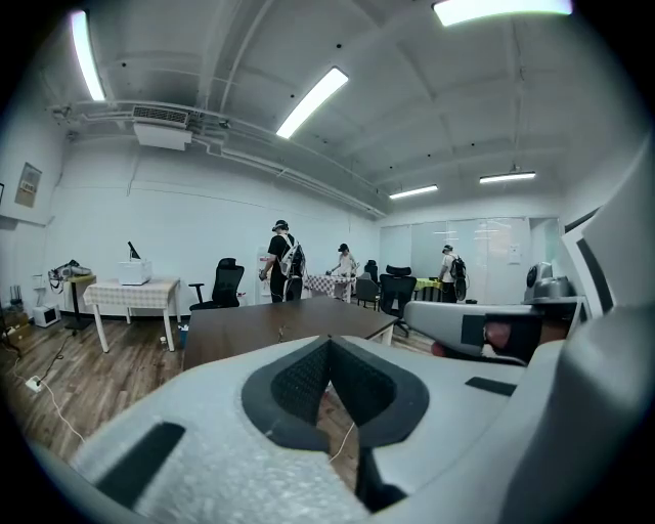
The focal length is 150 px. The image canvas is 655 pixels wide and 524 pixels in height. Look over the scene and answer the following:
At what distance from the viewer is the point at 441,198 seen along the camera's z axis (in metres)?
3.73

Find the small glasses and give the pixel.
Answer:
(278, 331)

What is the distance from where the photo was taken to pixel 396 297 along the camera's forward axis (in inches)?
83.10

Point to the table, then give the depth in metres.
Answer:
(247, 329), 0.740 metres

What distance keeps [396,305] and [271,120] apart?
12.303 ft

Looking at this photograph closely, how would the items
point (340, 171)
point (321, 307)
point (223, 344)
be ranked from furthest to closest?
1. point (340, 171)
2. point (321, 307)
3. point (223, 344)

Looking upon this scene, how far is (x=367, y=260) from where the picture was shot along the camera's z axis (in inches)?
200.78

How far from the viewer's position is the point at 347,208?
14.655 ft

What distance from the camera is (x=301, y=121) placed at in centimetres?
152.5

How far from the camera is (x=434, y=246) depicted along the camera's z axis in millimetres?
3891

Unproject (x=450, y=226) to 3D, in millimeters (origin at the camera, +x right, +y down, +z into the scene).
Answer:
(3421, -906, 3574)

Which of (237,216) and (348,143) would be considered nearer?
(237,216)

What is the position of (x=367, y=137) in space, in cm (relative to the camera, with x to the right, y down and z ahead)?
(85.5, -255.7, 270.0)

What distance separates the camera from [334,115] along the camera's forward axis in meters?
2.23

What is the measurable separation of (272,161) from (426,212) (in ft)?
14.03

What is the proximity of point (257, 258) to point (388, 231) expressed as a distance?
4.13 m

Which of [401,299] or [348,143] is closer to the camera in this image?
[401,299]

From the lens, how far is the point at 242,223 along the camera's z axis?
2.59m

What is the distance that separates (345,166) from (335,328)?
154.85 inches
